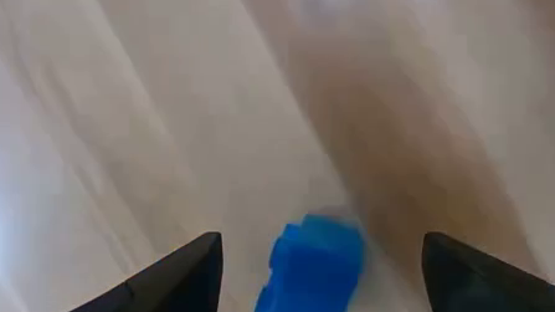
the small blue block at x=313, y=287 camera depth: 11.1 cm
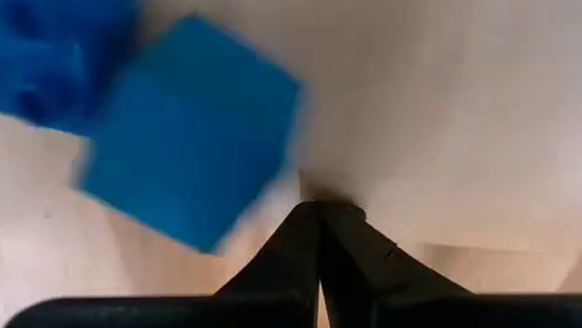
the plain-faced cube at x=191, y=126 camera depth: 6.5 cm
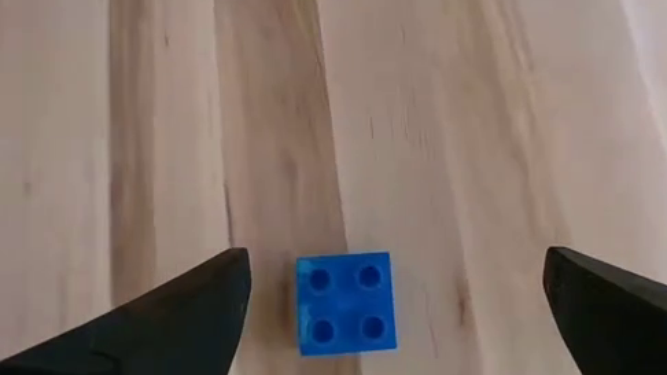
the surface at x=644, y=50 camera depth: 18.5 cm
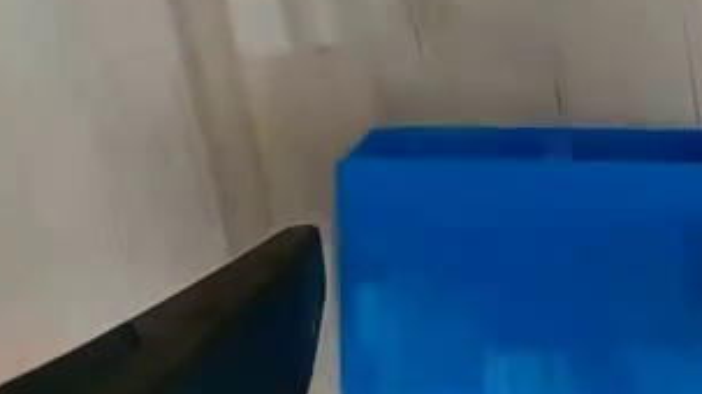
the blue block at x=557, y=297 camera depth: 10.6 cm
